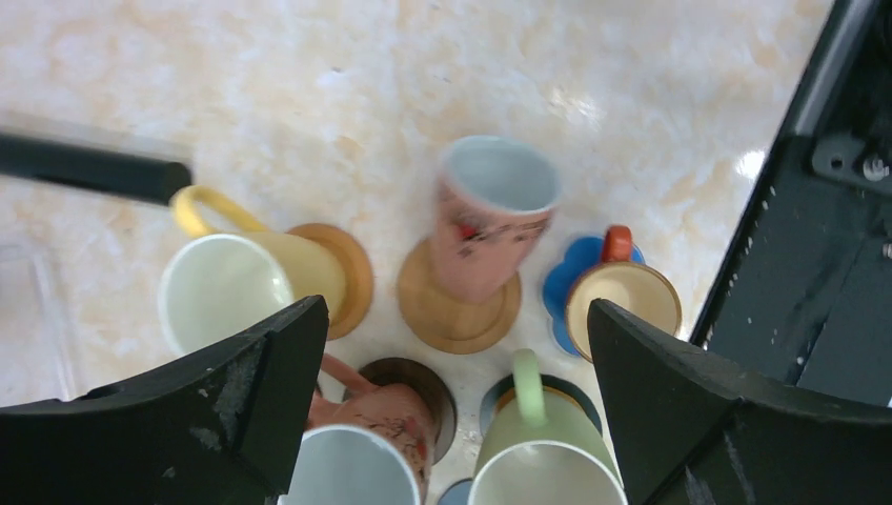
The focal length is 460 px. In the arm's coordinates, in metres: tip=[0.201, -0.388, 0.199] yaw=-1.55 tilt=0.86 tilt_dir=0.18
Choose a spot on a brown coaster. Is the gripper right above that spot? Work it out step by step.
Brown coaster: at (460, 326)
Going straight down, the gripper lands at: (498, 274)
Gap right in the image ≈ -0.027 m
Gap up in the image ≈ -0.038 m
Image right, in the arm's axes = (cos(yaw), sin(yaw)) = (cos(-1.55), sin(-1.55)) = (0.021, -1.000)
Image up, in the arm's axes = (-sin(yaw), cos(yaw)) = (1.000, 0.021)
Move = gap right × image right + gap up × image up = -0.027 × (0.021, -1.000) + (-0.038) × (1.000, 0.021) = (-0.039, 0.026) m
New position = tip + move = (0.201, -0.388) + (-0.039, 0.026) = (0.162, -0.362) m
Distance to move = √((-0.039)² + 0.026²) = 0.047 m
Lined up (within 0.02 m)? 0.047 ≥ 0.02, so no
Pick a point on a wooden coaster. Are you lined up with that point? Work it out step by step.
Wooden coaster: at (391, 370)
Going straight down, the gripper lands at: (498, 274)
Gap right in the image ≈ -0.079 m
Gap up in the image ≈ -0.074 m
Image right, in the arm's axes = (cos(yaw), sin(yaw)) = (cos(-1.55), sin(-1.55)) = (0.021, -1.000)
Image up, in the arm's axes = (-sin(yaw), cos(yaw)) = (1.000, 0.021)
Move = gap right × image right + gap up × image up = -0.079 × (0.021, -1.000) + (-0.074) × (1.000, 0.021) = (-0.076, 0.077) m
New position = tip + move = (0.201, -0.388) + (-0.076, 0.077) = (0.125, -0.311) m
Distance to move = √((-0.076)² + 0.077²) = 0.108 m
Lined up (within 0.02 m)? 0.108 ≥ 0.02, so no
